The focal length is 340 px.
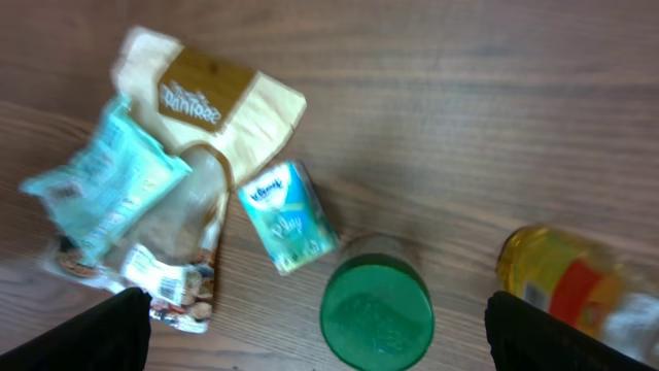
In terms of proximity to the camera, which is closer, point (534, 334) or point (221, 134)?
point (534, 334)

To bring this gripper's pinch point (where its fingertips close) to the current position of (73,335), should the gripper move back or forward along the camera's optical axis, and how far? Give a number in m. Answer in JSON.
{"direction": "back", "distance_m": 0.029}

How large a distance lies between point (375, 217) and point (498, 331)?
0.18 m

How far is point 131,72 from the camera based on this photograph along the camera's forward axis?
26.6 cm

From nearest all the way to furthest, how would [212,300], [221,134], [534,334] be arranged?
1. [534,334]
2. [221,134]
3. [212,300]

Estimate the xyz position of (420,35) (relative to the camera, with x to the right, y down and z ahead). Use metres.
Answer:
(0.073, -0.115, 0.258)

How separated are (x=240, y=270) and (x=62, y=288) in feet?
0.62

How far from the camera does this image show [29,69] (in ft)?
1.03

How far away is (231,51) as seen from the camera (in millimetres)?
282

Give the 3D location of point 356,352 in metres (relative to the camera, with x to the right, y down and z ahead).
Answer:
(0.018, 0.098, 0.193)

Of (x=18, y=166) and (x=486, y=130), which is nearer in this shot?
(x=486, y=130)

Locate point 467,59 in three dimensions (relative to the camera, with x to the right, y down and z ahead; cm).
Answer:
(10.8, -9.5, 25.3)

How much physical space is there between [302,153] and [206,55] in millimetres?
113

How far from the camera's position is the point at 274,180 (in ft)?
0.83

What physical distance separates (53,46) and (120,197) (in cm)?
18.0

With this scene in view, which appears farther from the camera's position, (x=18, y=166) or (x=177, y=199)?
(x=18, y=166)

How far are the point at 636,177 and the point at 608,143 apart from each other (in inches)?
1.24

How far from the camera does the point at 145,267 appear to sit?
257mm

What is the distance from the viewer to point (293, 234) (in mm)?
254

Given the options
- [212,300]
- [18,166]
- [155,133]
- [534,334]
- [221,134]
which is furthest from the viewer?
[18,166]

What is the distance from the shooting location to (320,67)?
0.27 meters

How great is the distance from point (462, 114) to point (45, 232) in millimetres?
398

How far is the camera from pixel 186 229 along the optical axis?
0.836 feet

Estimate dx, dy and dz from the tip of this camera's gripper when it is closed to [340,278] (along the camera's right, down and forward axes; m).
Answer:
(0.008, 0.020, 0.098)

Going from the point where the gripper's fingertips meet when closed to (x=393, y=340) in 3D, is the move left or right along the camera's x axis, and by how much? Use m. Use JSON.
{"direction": "right", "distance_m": 0.038}

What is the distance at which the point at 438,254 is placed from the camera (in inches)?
10.41

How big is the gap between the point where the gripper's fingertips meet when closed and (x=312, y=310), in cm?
20.3
